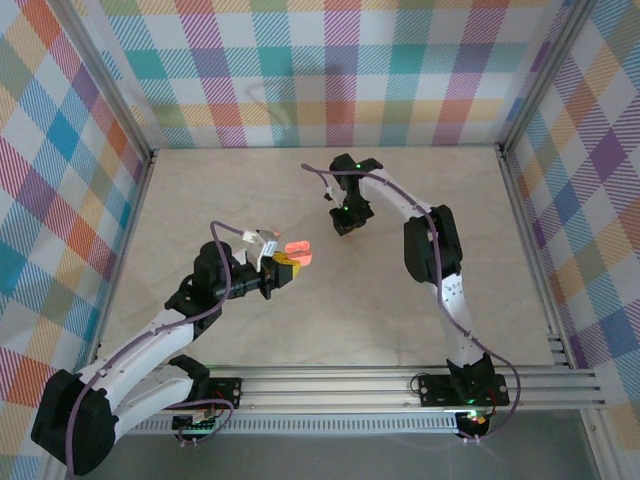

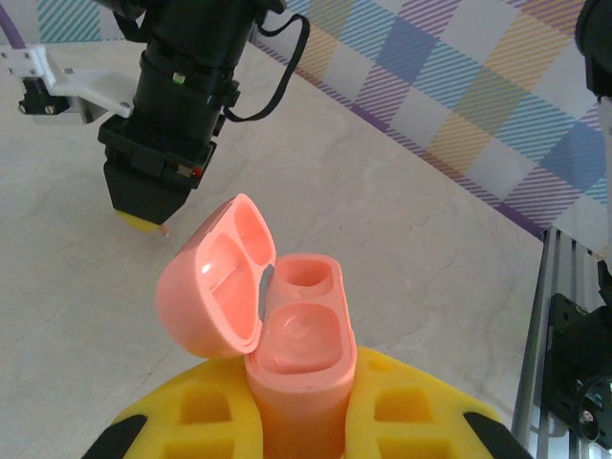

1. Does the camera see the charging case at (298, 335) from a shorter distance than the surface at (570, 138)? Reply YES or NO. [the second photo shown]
YES
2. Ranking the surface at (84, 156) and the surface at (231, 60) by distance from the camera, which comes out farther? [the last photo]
the surface at (84, 156)
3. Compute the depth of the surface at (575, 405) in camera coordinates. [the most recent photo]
~364 mm
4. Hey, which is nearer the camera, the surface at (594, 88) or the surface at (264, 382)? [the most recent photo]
the surface at (264, 382)
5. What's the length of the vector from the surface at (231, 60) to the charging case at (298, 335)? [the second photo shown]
~207 mm
